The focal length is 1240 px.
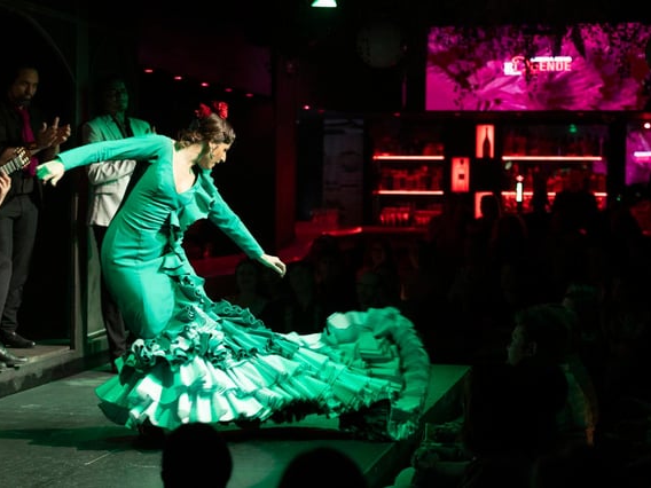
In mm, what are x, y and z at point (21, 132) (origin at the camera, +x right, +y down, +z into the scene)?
(-1720, -632, 6990)

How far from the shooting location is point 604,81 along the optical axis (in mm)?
13786

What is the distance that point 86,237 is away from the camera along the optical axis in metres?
7.68

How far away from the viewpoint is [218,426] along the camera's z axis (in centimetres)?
597

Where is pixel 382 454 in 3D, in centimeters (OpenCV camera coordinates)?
(24, 90, 530)

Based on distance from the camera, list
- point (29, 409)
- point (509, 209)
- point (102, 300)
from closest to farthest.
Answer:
point (29, 409)
point (102, 300)
point (509, 209)

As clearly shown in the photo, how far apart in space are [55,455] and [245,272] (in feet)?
7.92

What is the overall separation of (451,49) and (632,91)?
208 centimetres

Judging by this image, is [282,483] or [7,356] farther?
[7,356]

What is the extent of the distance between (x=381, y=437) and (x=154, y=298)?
3.87ft

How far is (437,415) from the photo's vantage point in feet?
20.9

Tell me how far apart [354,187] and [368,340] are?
10.4 metres

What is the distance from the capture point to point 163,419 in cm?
516

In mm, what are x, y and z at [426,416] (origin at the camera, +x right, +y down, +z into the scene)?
(500, 850, 6093)

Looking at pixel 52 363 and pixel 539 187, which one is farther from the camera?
pixel 539 187

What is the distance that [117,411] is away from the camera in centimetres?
535

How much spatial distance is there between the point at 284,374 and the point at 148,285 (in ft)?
2.35

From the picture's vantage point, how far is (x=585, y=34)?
12708 millimetres

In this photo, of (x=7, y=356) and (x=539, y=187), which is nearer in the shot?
(x=7, y=356)

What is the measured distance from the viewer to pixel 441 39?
12.9m

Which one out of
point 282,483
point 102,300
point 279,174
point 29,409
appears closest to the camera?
point 282,483

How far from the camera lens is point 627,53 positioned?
1297 cm

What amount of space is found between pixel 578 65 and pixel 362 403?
8948 mm
